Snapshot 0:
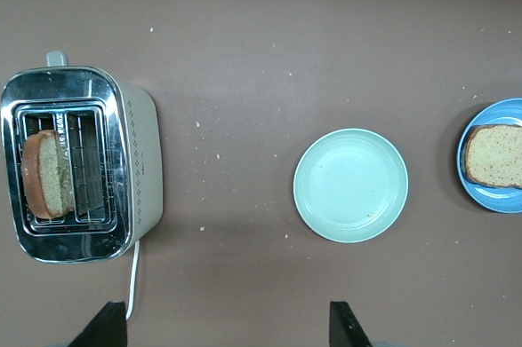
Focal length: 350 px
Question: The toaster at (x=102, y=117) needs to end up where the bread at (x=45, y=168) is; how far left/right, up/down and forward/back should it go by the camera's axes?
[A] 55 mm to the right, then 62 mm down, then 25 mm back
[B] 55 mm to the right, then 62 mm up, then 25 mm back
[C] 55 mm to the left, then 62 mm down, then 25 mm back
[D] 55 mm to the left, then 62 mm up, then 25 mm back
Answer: C

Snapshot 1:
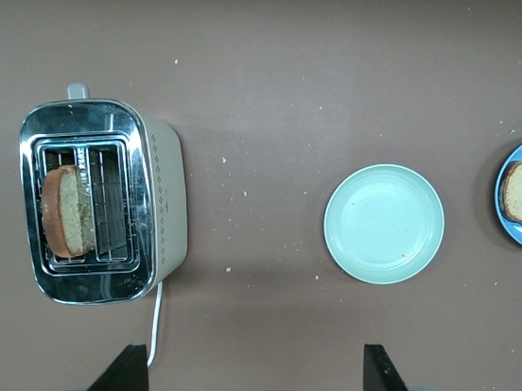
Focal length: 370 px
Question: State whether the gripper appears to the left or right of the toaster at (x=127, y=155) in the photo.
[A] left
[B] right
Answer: B

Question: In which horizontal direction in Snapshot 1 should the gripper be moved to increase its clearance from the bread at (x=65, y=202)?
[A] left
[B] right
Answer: B

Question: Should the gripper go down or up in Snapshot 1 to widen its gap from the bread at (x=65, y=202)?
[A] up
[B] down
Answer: B

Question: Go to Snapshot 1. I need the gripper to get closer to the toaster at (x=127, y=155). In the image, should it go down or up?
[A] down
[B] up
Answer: B

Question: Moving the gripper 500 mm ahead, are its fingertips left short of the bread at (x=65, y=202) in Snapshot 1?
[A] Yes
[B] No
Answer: B

